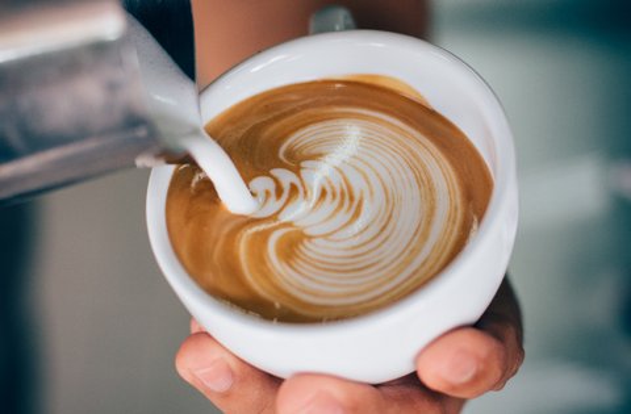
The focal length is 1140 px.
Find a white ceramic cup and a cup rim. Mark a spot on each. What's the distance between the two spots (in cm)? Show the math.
White ceramic cup: pixel (410, 314), depth ≈ 31.0 cm
Cup rim: pixel (400, 304), depth ≈ 31.1 cm
Offset across the image ≈ 0.4 cm
Depth offset = 31.1 - 31.0 = 0.1 cm
Straight-line distance = √(offset across the image² + depth offset²) = √(0.4² + 0.1²) = 0.4 cm
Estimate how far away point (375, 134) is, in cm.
38.7
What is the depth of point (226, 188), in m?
0.353
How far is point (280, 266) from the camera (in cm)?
34.9
